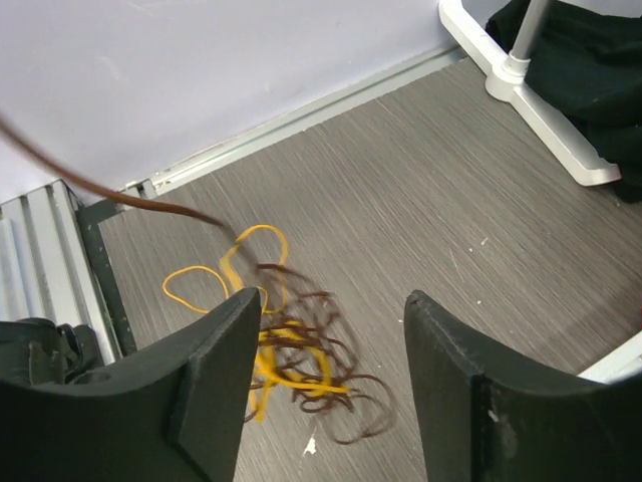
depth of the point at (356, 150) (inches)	19.9
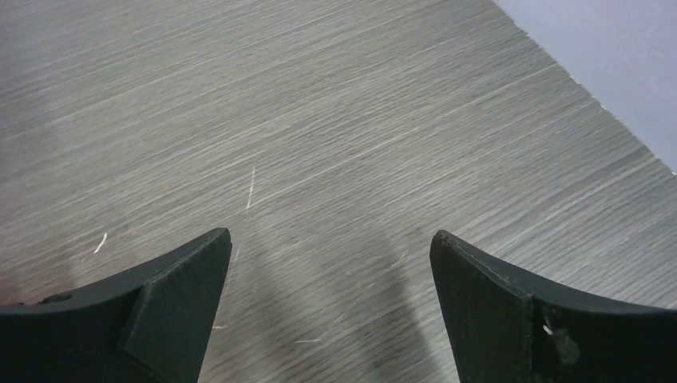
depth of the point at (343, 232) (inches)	7.8
